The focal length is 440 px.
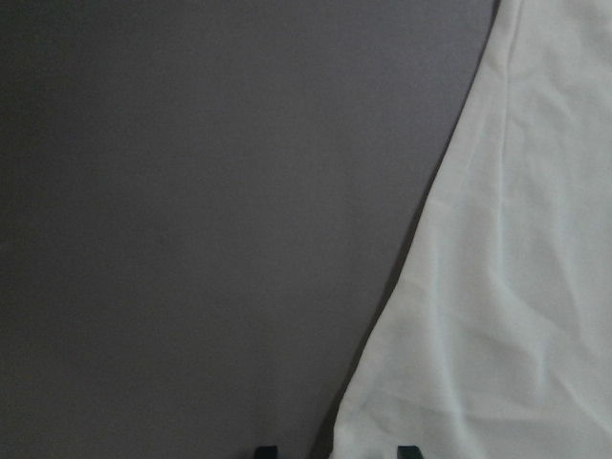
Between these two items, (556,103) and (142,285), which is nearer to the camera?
(142,285)

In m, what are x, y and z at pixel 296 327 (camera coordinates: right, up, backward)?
(-0.003, -0.034, -0.160)

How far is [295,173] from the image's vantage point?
16.0cm

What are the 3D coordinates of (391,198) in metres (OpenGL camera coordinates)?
(0.032, 0.013, -0.166)

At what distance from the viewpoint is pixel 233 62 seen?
0.515ft

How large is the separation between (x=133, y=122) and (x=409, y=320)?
12.1 centimetres

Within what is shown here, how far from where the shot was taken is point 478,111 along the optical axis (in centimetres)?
17.2

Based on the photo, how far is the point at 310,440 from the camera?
0.16 m

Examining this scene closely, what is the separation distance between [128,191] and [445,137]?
0.383 feet

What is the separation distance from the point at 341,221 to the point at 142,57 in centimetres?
8.9

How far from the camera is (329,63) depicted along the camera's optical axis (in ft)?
0.53

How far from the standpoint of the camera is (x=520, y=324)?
0.578ft

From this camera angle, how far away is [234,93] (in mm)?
157

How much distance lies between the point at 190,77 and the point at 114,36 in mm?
28

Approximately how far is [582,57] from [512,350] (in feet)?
0.40

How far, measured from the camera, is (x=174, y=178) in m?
0.15

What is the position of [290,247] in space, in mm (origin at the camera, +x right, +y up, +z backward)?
(-6, -5, -160)

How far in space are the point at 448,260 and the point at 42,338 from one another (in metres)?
0.15

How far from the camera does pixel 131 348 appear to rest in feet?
0.49

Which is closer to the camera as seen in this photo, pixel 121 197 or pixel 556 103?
pixel 121 197

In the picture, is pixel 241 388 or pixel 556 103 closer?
pixel 241 388
